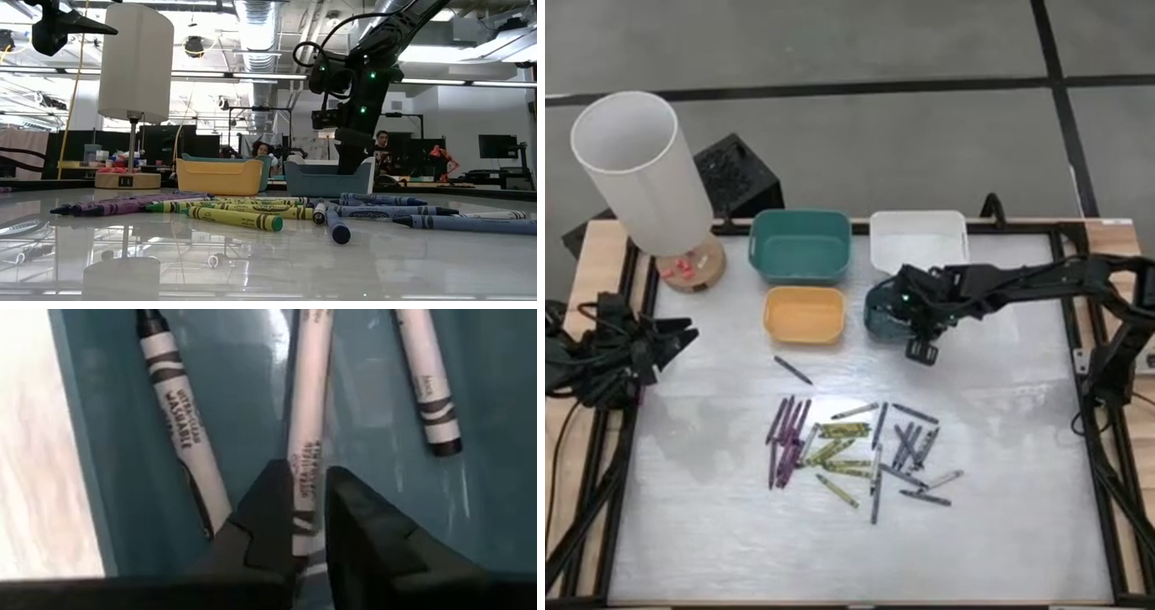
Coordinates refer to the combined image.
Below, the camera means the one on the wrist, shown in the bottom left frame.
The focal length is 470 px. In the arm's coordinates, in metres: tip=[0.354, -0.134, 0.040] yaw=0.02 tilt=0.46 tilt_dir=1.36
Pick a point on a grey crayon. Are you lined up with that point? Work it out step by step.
Grey crayon: at (306, 398)
Going straight down, the gripper lands at: (299, 481)
Offset right in the image ≈ -0.001 m
Offset up in the image ≈ 0.020 m
Image right, in the arm's axes = (cos(yaw), sin(yaw)) = (cos(0.02), sin(0.02)) = (1.000, 0.020)
Image up, in the arm's axes = (-sin(yaw), cos(yaw)) = (-0.020, 1.000)
Move = offset right * image right + offset up * image up = -0.001 * (1.000, 0.020) + 0.020 * (-0.020, 1.000) = (-0.001, 0.020) m
Target = tip + move = (0.354, -0.134) + (-0.001, 0.020) = (0.353, -0.114) m
Distance to move = sqrt((-0.001)^2 + 0.020^2) = 0.02002 m
Lined up (within 0.02 m)? 0.02002 >= 0.02, so no
